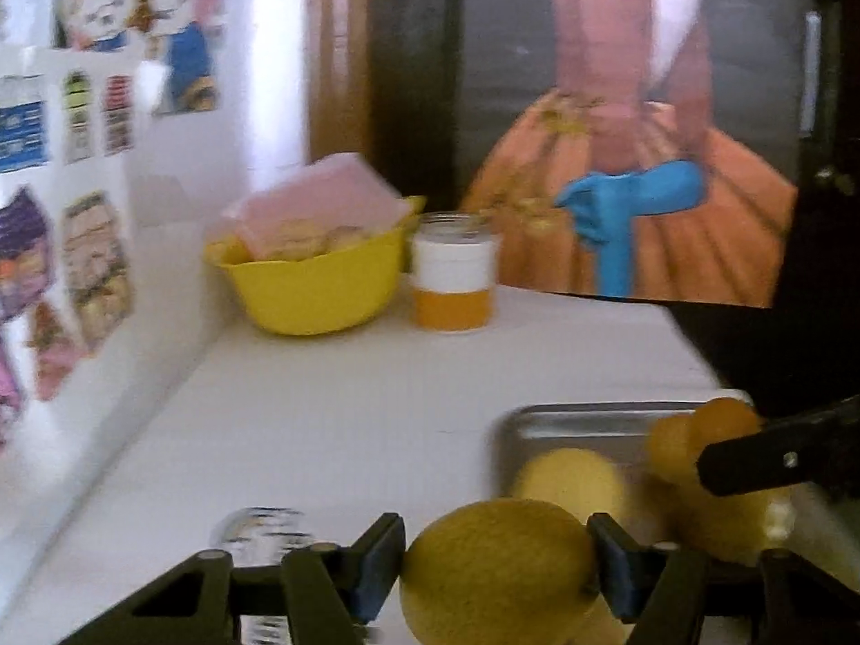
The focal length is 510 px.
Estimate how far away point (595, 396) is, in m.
0.40
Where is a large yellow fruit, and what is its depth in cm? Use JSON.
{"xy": [496, 583], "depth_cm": 11.5}
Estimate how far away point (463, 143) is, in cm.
71.2
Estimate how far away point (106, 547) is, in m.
0.23
